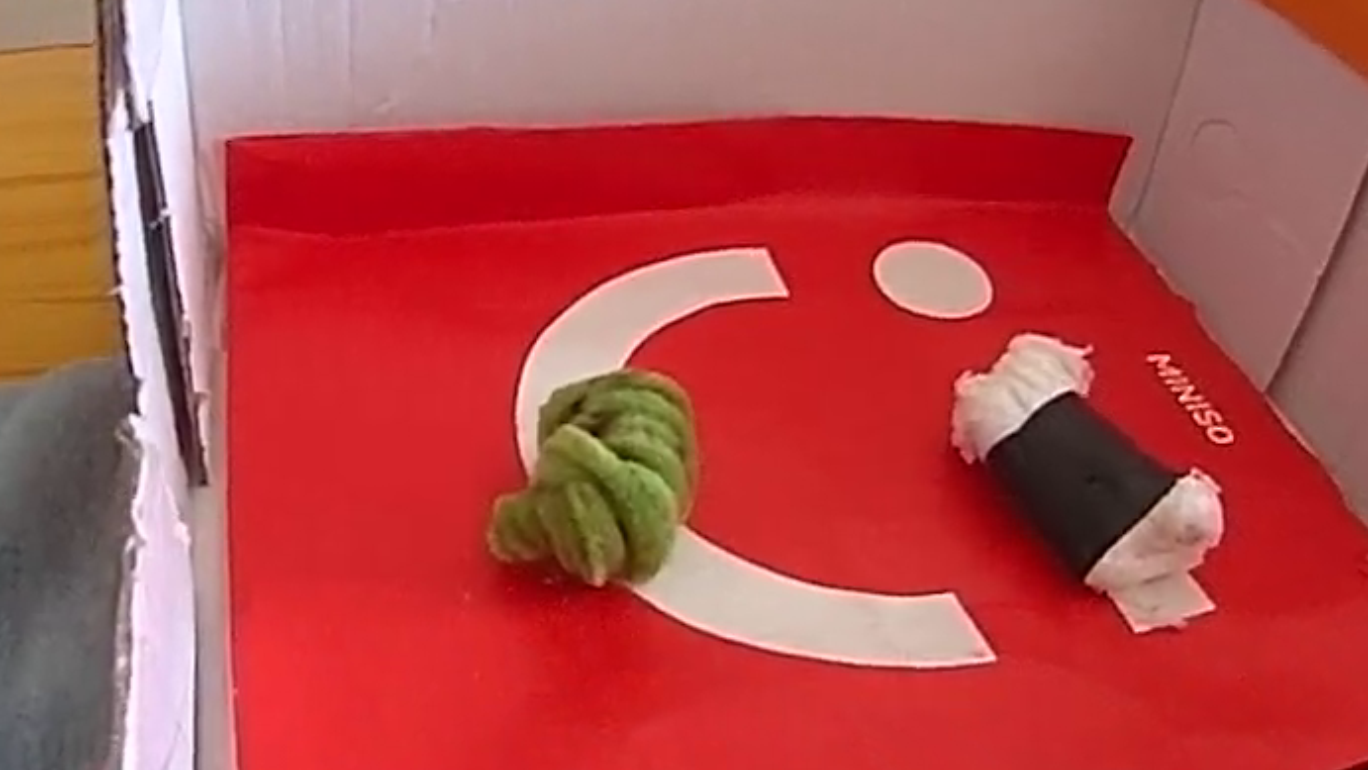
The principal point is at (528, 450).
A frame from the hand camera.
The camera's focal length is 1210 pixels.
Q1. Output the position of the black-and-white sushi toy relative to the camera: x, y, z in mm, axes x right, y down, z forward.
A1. (112, -4, 228)

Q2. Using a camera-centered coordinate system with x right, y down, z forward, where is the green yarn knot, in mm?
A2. (12, -3, 206)

